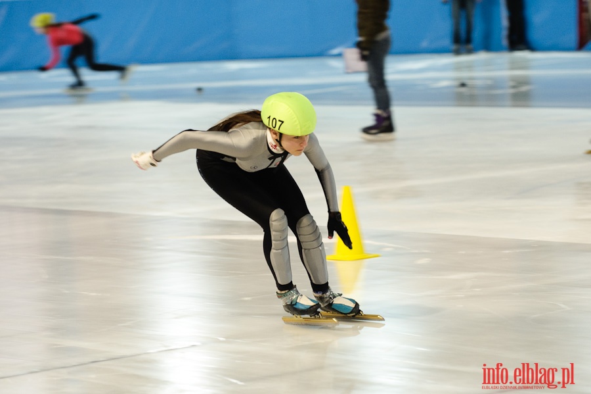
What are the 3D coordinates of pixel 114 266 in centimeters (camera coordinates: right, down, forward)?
(-112, 43, 1259)

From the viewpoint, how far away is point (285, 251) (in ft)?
31.4

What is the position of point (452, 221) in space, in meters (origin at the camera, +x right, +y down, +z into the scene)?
(1.11, 0.17, 14.48)

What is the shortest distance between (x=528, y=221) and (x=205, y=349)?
5.79m

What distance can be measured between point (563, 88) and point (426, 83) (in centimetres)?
577

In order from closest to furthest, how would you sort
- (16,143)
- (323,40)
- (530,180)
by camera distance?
(530,180) < (16,143) < (323,40)

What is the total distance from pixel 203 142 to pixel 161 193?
8716 mm

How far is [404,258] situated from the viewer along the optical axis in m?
12.3

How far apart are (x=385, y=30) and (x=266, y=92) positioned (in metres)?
15.4

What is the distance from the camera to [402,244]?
1314cm

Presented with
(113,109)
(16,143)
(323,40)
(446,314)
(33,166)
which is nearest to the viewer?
(446,314)

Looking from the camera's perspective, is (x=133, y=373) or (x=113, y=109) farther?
(x=113, y=109)

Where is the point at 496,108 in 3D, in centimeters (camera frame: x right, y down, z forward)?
(295, -129, 2983)

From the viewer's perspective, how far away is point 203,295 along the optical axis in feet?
35.7

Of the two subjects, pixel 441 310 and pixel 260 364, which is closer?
pixel 260 364

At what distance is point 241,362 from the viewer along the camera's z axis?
8477mm

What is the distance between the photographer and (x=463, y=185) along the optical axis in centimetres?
1752

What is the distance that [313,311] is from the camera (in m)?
9.67

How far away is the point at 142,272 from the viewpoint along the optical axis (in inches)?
478

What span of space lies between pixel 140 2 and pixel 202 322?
5401 cm

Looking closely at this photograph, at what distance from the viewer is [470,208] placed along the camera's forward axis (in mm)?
15367

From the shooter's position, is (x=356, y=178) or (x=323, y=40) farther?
(x=323, y=40)

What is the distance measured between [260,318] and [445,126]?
16625mm
